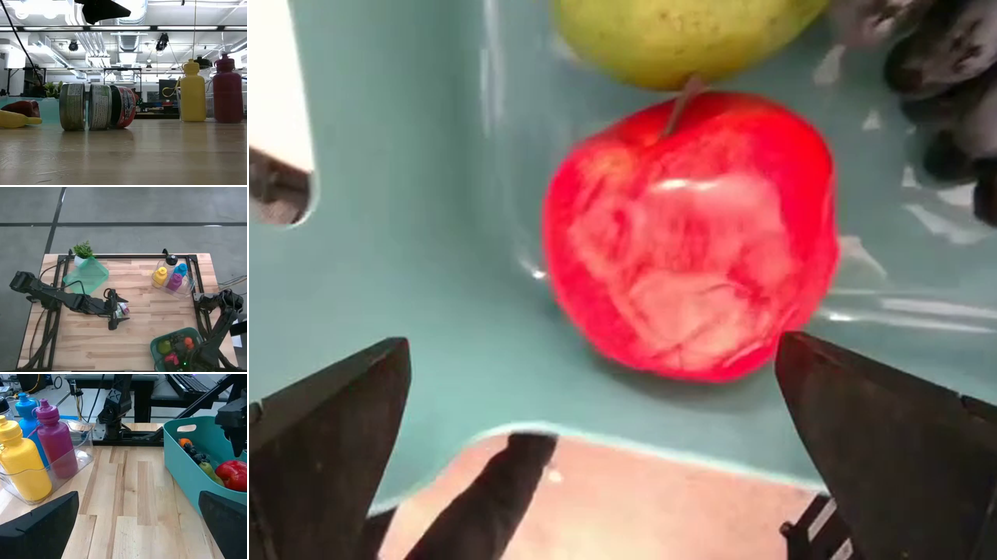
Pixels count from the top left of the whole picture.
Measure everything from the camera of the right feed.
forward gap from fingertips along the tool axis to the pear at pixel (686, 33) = 0.9 inches
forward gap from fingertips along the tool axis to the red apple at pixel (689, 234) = 0.8 inches
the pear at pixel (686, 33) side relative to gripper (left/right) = right
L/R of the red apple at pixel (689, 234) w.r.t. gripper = right
